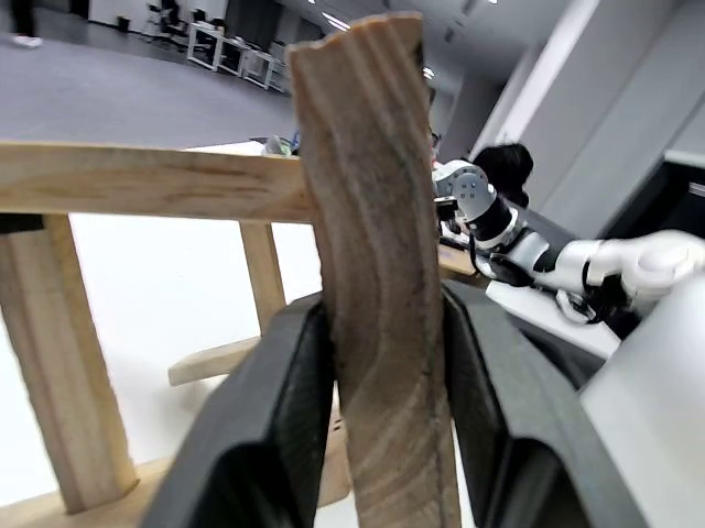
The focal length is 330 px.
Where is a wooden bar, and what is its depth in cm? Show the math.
Position in the image: (360, 90)
Edge pixels: (322, 281), (438, 270)
Apparent size = sqrt((438 - 322)^2 + (281 - 270)^2) = 117 px
Physical size ≈ 2.6 cm
Depth = focal length * physical size / apparent size = 330 * 2.6 / 117 = 7.3 cm
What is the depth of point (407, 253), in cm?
7.4
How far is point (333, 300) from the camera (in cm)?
7.7
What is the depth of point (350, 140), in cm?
7.2
